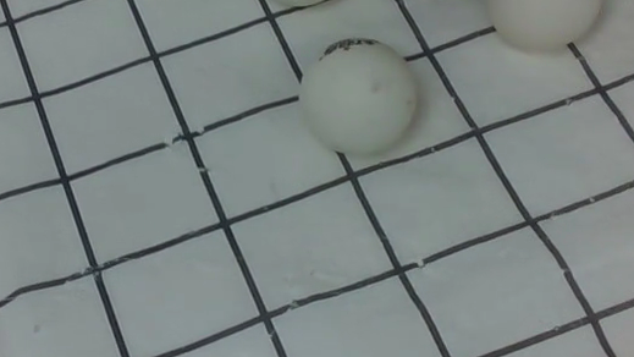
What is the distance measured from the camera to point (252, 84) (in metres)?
0.413

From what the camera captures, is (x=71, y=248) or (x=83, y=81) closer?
(x=71, y=248)

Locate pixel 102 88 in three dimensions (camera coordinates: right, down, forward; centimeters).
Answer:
(-8.2, -3.4, 41.4)

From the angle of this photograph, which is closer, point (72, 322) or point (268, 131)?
point (72, 322)

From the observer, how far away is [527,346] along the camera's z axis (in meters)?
0.359

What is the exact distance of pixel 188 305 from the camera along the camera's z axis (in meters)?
0.367

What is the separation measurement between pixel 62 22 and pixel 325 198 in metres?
0.131

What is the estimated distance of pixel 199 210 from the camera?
386 millimetres

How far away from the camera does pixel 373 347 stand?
359 millimetres

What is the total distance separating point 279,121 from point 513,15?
9.1cm

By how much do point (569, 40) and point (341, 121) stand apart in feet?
0.303

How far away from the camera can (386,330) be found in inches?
14.24

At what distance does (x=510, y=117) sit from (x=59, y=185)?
164 mm

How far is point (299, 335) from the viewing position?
361 mm

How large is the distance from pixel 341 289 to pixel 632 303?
93 mm

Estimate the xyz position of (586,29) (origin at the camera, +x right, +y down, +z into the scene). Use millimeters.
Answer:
(95, -53, 407)

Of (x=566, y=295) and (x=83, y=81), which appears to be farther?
(x=83, y=81)

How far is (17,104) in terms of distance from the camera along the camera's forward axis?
410mm

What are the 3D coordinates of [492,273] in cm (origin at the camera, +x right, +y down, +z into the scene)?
(5.8, 3.1, 37.2)

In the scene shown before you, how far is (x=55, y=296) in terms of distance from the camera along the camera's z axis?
1.209 feet

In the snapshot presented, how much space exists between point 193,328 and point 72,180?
0.245 feet
